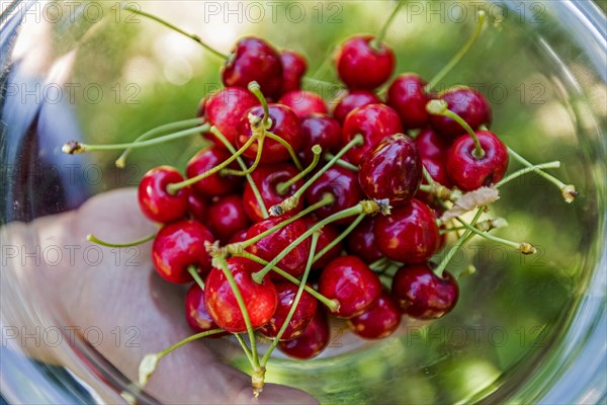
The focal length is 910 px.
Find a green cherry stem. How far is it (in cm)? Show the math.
Pixel: (142, 144)
Edge pixels: (63, 151), (207, 131)
Apparent size = sqrt((207 - 63)^2 + (151 - 131)^2) = 145 px
Physical size: about 4.2 cm
Distance from the camera = focal length * physical size / apparent size = 910 * 4.2 / 145 = 26.4 cm
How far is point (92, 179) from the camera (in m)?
0.31
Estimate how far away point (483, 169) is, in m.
0.27
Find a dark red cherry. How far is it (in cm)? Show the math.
Pixel: (249, 294)
Edge pixels: (206, 278), (273, 314)
Apparent size = sqrt((273 - 206)^2 + (314 - 278)^2) = 76 px
Physical size: about 2.0 cm
Distance from the camera = focal length * physical size / apparent size = 910 * 2.0 / 76 = 23.9 cm
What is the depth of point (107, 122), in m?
0.32
